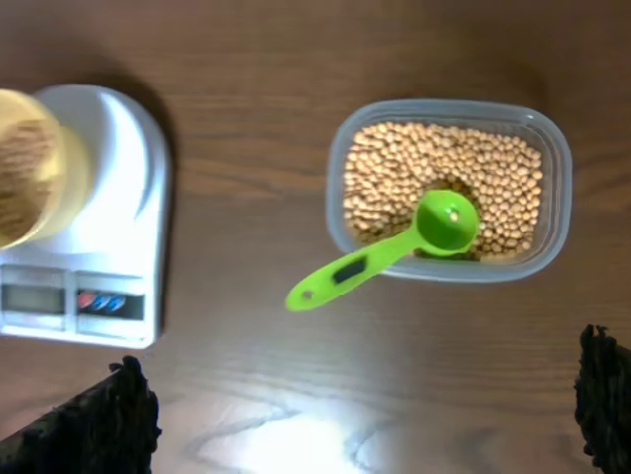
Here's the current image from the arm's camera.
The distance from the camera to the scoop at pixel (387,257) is 28.2 centimeters.
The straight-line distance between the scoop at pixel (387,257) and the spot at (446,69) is 18.2 centimeters.
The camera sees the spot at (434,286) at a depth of 34.9 centimeters.
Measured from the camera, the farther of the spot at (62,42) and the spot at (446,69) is the spot at (62,42).
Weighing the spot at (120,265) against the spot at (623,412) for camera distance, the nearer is the spot at (623,412).
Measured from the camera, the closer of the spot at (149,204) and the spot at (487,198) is the spot at (487,198).
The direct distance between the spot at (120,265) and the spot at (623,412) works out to 37.8 centimeters.
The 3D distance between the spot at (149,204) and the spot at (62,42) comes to 19.1 centimeters.
